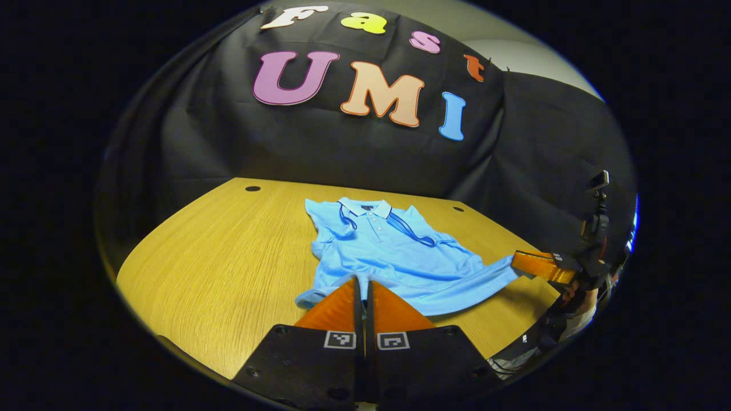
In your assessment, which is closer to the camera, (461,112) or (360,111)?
(360,111)

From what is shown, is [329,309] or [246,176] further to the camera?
[246,176]

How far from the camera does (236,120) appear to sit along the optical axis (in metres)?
0.495

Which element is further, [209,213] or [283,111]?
[283,111]

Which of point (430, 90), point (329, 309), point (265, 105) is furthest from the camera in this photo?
point (430, 90)

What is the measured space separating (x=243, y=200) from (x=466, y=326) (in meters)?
0.578

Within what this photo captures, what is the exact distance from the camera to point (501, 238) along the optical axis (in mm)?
460

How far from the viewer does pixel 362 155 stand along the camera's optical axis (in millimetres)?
686

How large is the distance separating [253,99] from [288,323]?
78.5cm

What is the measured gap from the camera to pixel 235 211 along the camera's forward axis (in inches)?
14.23

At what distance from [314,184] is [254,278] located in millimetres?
532

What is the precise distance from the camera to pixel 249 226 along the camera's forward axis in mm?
320

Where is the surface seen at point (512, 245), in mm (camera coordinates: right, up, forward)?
(452, -124, 419)

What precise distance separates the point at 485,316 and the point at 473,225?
43.0cm

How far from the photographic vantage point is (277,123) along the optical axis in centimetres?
55.5

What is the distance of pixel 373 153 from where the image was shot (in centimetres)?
69.1

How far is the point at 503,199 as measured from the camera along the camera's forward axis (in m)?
0.741

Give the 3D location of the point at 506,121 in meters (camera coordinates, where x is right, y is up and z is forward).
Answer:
(0.780, 0.556, 0.665)

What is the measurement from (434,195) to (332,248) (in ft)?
2.288

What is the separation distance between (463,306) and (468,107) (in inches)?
37.21

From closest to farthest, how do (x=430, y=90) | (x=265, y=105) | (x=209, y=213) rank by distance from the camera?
(x=209, y=213)
(x=265, y=105)
(x=430, y=90)

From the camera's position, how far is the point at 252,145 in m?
0.564

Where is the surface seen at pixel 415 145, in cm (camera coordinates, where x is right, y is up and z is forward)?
(20.9, 30.9, 70.9)
